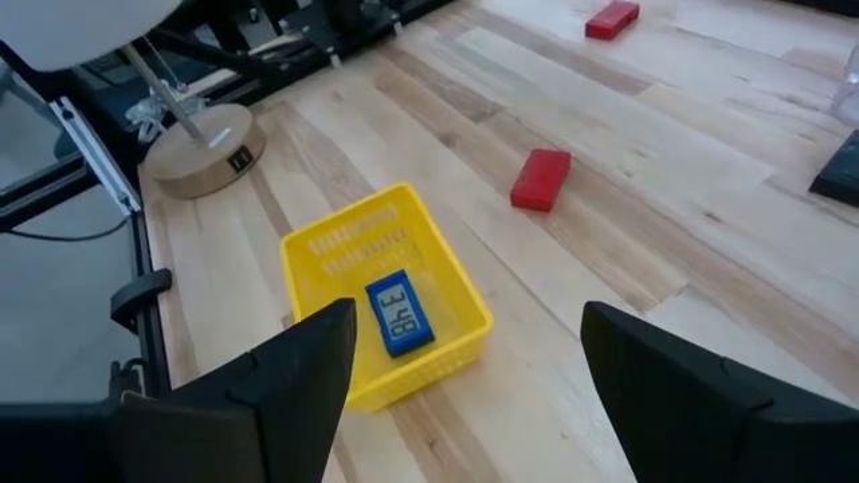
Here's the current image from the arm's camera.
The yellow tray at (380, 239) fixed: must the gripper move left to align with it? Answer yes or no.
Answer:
yes
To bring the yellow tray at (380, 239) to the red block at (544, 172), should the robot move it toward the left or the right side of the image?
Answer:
right
